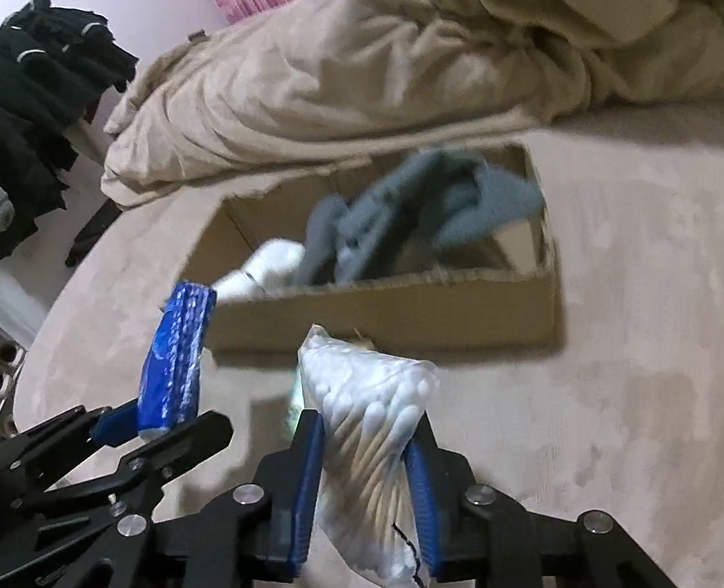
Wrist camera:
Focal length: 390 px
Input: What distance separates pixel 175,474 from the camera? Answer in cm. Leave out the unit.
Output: 13.1
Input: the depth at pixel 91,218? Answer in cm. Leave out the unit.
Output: 159.0
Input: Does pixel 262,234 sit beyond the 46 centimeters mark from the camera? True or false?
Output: false
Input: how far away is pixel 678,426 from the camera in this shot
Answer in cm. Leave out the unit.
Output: 14.0
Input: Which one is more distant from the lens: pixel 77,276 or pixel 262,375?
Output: pixel 77,276
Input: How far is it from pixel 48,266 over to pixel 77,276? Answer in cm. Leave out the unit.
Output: 117.4
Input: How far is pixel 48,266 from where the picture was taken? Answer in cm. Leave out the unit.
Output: 141.0
